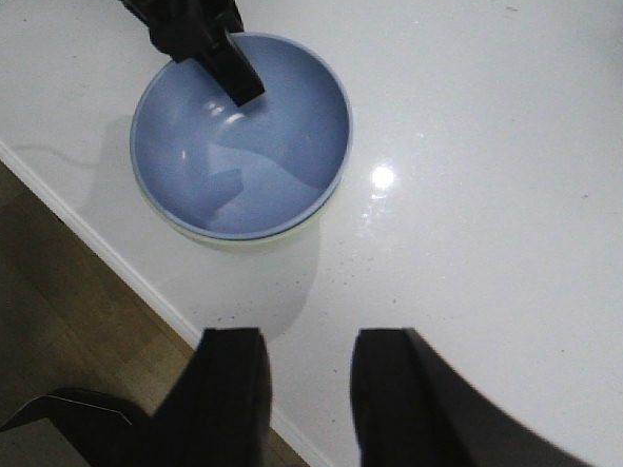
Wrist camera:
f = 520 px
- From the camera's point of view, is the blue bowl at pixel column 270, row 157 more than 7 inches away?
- yes
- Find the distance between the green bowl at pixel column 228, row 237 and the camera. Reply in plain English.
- I'd estimate 12 inches.
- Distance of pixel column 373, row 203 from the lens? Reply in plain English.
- Somewhere near 15 inches.
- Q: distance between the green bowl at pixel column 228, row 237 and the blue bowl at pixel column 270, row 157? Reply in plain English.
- I'd say 4 inches.
